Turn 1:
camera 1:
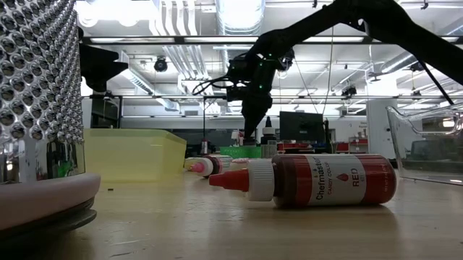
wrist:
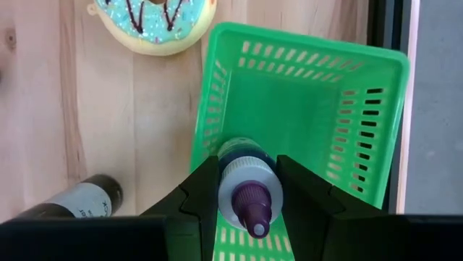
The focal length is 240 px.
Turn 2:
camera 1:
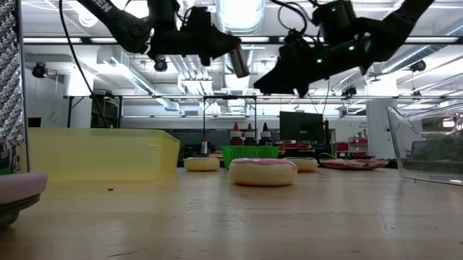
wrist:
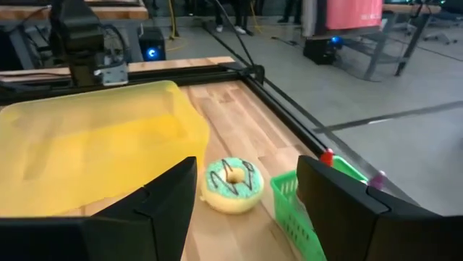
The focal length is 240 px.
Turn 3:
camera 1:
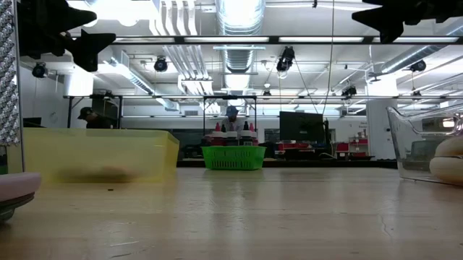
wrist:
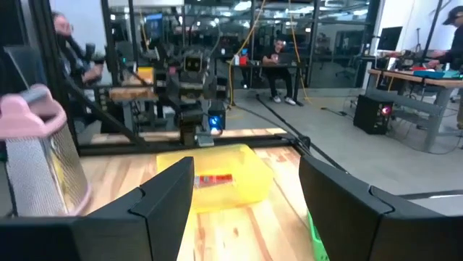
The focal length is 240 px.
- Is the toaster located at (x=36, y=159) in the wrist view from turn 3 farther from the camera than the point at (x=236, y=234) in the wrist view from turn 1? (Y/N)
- Y
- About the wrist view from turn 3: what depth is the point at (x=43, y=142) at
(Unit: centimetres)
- 40.7cm
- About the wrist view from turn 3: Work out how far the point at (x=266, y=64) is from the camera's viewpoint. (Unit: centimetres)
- 433.8cm
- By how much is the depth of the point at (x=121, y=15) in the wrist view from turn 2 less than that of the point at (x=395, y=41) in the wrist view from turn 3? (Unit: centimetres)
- 209.3cm
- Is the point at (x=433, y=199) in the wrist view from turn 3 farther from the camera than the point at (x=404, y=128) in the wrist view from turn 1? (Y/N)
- Y
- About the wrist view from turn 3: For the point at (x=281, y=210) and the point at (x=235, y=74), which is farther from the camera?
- The point at (x=235, y=74)
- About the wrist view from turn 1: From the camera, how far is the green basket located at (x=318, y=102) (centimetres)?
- 18.6cm
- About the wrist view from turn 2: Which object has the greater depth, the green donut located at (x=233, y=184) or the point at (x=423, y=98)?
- The point at (x=423, y=98)
